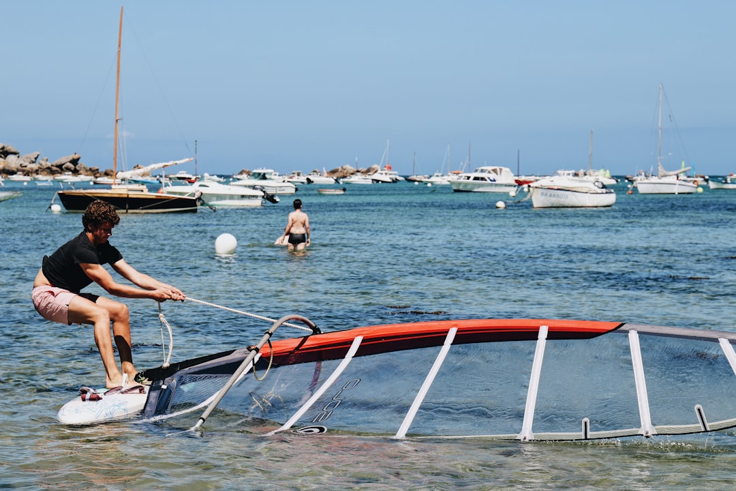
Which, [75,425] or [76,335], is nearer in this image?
[75,425]

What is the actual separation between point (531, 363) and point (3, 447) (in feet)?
13.8

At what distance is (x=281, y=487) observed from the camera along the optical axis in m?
5.48

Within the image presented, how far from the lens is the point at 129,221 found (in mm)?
37812

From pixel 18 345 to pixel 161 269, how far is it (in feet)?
31.6

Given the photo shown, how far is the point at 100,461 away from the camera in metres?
5.92

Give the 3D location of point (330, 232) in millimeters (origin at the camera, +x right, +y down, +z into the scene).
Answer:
(-1549, -526, 34062)

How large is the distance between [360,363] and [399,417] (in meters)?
0.58

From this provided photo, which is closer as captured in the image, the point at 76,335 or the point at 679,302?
the point at 76,335

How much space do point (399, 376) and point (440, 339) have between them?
0.47m

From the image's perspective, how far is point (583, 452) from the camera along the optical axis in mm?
6188

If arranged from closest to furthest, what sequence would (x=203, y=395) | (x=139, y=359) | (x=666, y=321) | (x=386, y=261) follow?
1. (x=203, y=395)
2. (x=139, y=359)
3. (x=666, y=321)
4. (x=386, y=261)

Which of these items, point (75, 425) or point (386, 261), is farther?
point (386, 261)

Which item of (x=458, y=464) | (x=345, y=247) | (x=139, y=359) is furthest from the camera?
(x=345, y=247)

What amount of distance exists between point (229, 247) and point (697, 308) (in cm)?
1308

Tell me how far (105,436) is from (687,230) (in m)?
32.3

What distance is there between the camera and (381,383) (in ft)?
22.8

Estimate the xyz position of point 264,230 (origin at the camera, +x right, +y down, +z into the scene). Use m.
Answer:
(-4.51, -0.67, 35.69)

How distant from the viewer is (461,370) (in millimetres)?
6848

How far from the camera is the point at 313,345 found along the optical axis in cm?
712

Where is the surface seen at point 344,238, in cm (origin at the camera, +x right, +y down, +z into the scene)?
(-88, -27, 3055)

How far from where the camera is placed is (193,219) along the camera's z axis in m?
41.7

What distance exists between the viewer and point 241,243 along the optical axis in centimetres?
2830
